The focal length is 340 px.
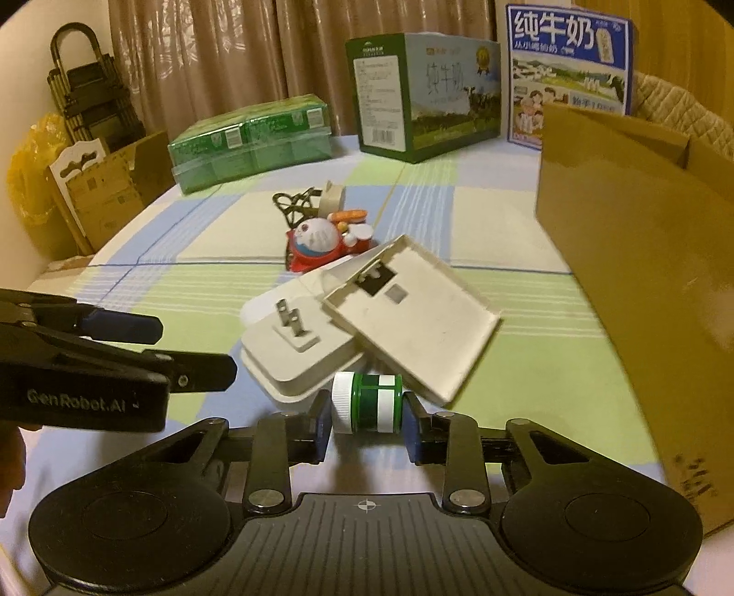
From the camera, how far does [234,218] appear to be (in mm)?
395

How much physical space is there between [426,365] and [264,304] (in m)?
0.126

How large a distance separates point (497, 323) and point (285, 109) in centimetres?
47.2

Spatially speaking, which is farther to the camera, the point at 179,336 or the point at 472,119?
the point at 472,119

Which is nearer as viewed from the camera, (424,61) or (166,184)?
(424,61)

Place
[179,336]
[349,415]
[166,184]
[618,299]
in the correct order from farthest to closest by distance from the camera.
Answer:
[166,184], [179,336], [618,299], [349,415]

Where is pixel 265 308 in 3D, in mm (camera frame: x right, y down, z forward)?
(-72, -7, 239)

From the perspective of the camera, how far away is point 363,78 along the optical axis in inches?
16.96

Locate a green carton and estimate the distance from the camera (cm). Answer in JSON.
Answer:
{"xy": [422, 96], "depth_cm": 41.1}

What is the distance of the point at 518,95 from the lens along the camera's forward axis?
47.0cm

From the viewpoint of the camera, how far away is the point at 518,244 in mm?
293

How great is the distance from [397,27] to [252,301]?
1387 mm

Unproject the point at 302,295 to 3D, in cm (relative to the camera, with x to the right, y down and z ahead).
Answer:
(-4.6, -1.6, 24.4)

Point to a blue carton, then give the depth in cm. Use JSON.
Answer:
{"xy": [569, 74], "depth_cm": 37.1}

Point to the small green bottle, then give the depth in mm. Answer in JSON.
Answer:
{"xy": [367, 408], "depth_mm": 136}

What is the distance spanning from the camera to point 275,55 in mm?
1113

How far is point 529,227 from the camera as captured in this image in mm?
315

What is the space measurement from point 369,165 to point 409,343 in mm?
374

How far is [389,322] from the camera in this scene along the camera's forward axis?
0.656ft

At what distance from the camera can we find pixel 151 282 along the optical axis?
31.2 centimetres
